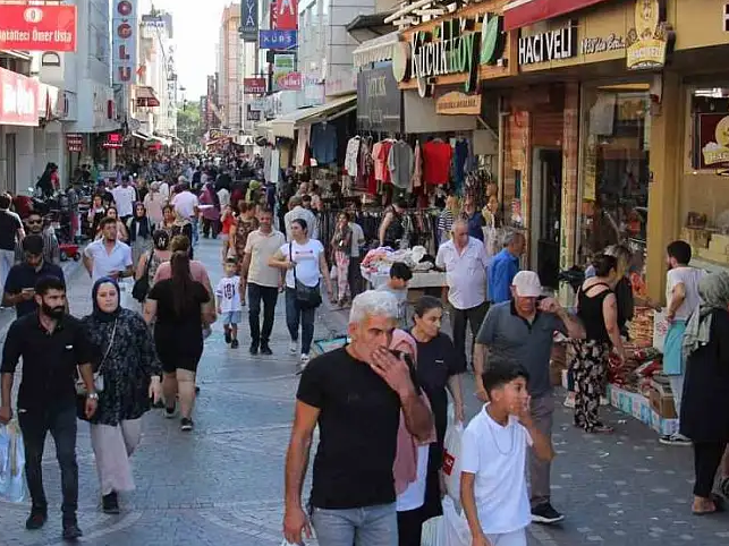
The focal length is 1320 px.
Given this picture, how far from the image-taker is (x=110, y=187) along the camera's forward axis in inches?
1359

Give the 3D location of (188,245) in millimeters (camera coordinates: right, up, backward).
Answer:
(-1627, 257, -12105)

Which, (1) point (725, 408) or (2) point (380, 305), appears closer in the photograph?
(2) point (380, 305)

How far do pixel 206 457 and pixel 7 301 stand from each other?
2.72m

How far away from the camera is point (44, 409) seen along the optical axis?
8.05 metres

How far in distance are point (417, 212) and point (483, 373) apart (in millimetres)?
14415

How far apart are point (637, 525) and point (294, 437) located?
12.8 feet

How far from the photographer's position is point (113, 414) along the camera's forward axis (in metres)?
8.51

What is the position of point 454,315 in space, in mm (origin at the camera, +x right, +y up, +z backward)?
(950, -453, -14141)

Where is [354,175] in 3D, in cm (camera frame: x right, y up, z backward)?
(-20, 189, -2536)

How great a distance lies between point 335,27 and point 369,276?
19.9m

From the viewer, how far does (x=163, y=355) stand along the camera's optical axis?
11371mm

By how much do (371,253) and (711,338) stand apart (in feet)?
25.8

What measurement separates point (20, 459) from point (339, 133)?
2185cm

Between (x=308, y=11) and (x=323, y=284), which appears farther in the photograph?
(x=308, y=11)

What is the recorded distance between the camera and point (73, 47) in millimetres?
28306

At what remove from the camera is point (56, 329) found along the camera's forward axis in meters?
8.09

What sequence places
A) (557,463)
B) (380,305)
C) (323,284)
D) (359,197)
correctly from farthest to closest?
(359,197), (323,284), (557,463), (380,305)

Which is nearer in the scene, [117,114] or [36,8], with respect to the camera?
[36,8]

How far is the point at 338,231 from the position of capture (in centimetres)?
1968

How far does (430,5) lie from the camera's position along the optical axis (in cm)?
1946

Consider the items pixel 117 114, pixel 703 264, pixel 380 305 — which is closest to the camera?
pixel 380 305

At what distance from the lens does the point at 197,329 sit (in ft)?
37.4
